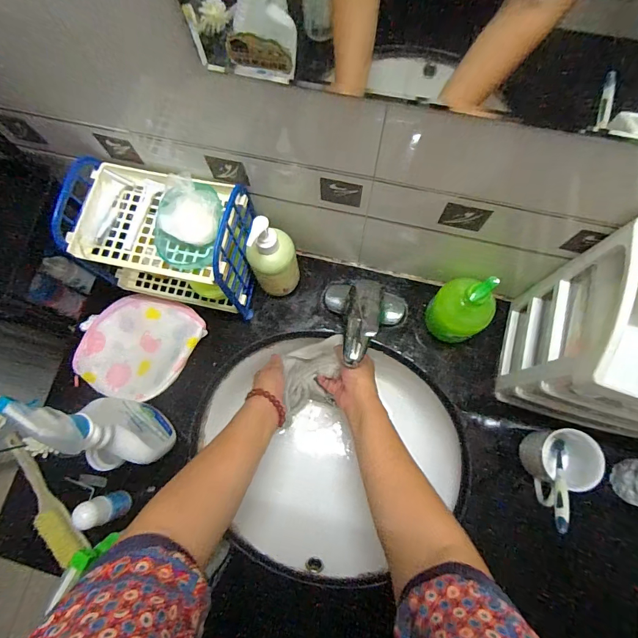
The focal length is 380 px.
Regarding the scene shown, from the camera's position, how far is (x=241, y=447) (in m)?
0.459

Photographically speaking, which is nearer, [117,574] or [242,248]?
[117,574]

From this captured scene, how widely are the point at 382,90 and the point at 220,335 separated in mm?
623

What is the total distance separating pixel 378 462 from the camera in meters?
0.476

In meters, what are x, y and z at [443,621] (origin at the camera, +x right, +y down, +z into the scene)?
(0.101, 0.248, 0.305)

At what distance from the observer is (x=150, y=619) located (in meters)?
0.261

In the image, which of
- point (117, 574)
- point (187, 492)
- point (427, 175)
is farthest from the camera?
point (427, 175)

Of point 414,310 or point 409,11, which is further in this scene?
point 409,11

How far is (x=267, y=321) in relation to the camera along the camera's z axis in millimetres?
648

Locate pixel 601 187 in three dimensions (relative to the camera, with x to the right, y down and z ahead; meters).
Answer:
(0.377, -0.175, 0.531)

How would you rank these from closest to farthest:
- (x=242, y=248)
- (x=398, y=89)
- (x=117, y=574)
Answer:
(x=117, y=574) → (x=242, y=248) → (x=398, y=89)

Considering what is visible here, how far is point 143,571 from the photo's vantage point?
11.72 inches

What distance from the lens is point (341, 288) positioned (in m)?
0.632

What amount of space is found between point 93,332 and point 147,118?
0.341m

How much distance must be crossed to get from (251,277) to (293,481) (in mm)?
364

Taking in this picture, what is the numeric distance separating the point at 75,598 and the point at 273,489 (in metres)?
0.408

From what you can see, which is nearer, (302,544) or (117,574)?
(117,574)

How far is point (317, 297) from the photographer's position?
64.8cm

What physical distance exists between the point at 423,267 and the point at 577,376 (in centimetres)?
30.3

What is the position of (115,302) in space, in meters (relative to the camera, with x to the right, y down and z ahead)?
(-0.343, -0.025, 0.633)

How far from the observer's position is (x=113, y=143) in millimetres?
496

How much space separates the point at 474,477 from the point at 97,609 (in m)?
0.512

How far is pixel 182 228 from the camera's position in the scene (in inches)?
19.38
